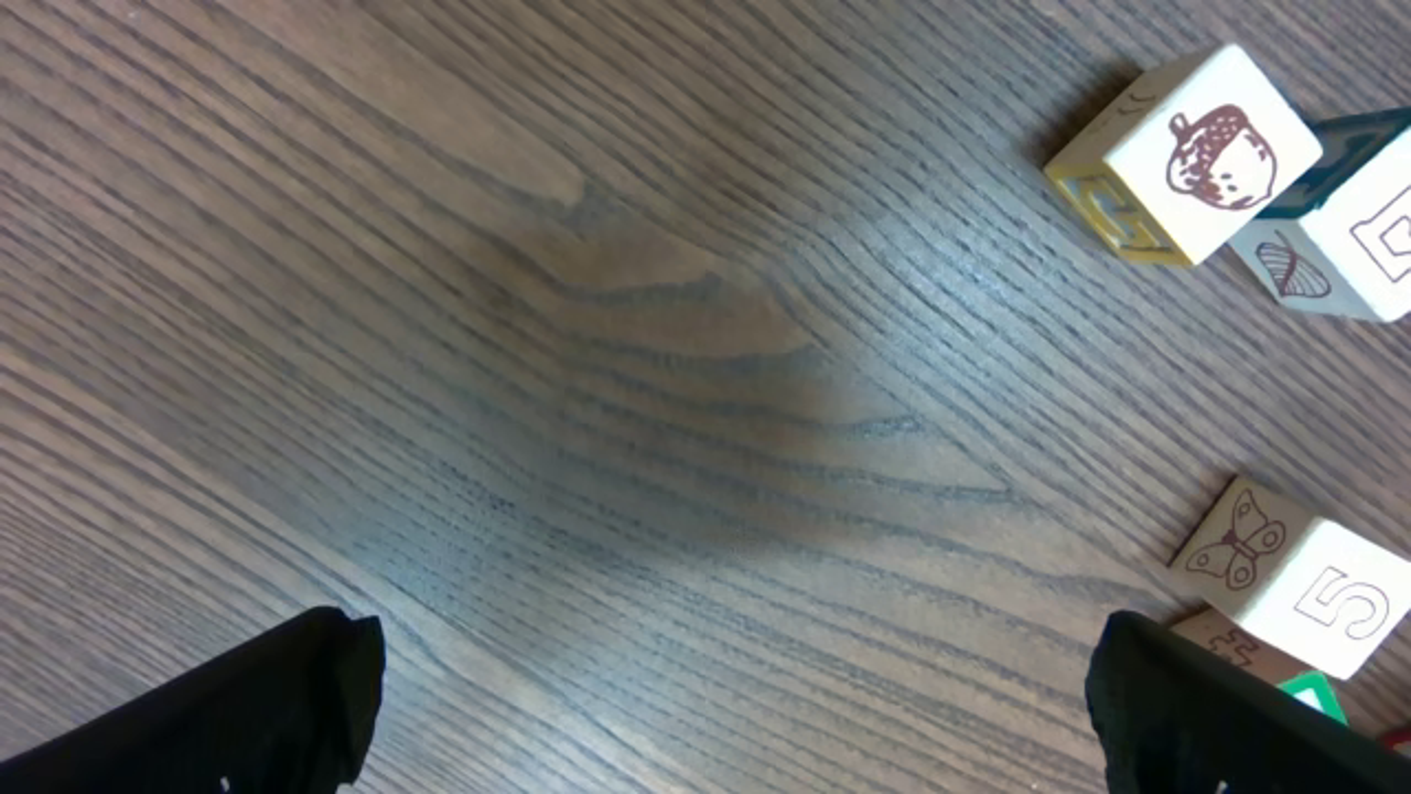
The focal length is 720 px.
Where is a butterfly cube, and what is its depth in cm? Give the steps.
Location: (1301, 581)
Edge pixels: (1262, 638), (1325, 520)
Apparent size = sqrt((1325 - 1262)**2 + (638 - 520)**2) = 134 px
True size ~ 3.0 cm
Distance from the camera = focal length * true size / apparent size = 720 * 3.0 / 134 = 16.1 cm
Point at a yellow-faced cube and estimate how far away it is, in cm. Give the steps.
Location: (1198, 146)
Edge pixels: (1124, 90), (1243, 224)
Apparent size = sqrt((1243 - 1124)**2 + (224 - 90)**2) = 179 px
True size ~ 3.7 cm
Distance from the camera = focal length * true size / apparent size = 720 * 3.7 / 179 = 14.9 cm
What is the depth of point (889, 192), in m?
0.171
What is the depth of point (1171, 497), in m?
0.186
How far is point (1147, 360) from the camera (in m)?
0.178
